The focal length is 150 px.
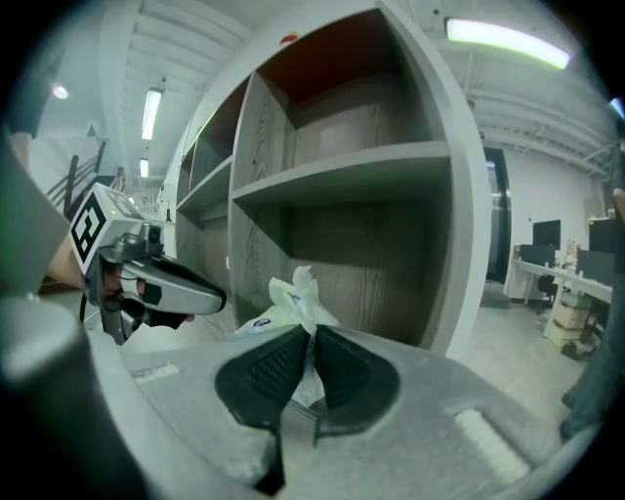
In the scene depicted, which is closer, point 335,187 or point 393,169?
point 393,169

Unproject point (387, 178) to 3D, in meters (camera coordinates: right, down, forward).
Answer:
(0.064, -0.063, 0.113)

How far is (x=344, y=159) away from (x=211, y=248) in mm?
670

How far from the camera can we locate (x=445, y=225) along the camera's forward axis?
0.294 feet

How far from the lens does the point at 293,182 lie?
5.38 inches

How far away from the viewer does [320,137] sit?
24.8 centimetres

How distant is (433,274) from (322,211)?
19.8cm

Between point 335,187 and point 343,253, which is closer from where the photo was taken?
point 335,187

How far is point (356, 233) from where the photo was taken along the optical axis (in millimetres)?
231

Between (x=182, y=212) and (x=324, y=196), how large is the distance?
0.736m

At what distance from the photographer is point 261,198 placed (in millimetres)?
199

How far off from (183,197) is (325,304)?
2.578ft

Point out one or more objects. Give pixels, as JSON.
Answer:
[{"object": "wrapper", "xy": [294, 298]}]

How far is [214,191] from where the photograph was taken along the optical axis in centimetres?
34.5

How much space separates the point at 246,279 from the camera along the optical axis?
0.750 feet

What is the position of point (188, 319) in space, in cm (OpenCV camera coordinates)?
(-15.0, 8.4, 13.6)

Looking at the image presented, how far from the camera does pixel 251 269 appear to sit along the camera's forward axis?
0.236 meters

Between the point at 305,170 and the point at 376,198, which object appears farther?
the point at 376,198
